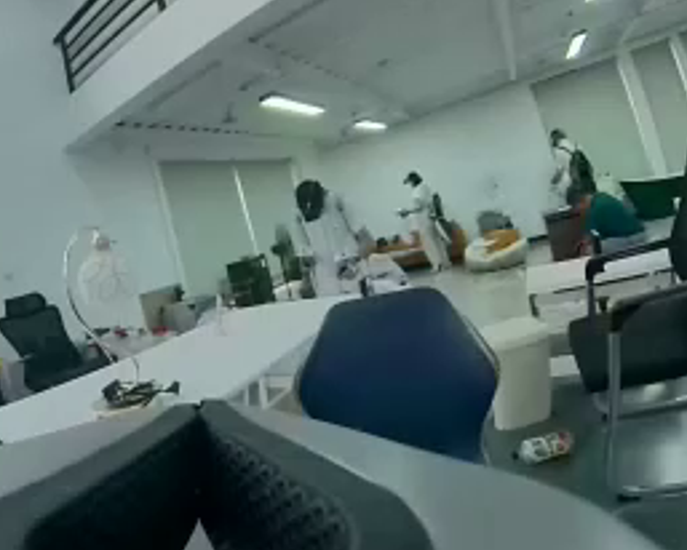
### Measure how far the point at (519, 140) and the blue chair at (402, 369) are from each other.
A) 11.3 metres
B) 6.4 metres
B

### I'd like the distance from the camera to the blue chair at (402, 369).
A) 1.0 metres
B) 0.4 metres
C) 0.6 metres
A

### i need the depth for the point at (201, 150)
A) 5.1 metres
B) 43.4 metres
C) 10.4 metres
D) 21.3 metres
A

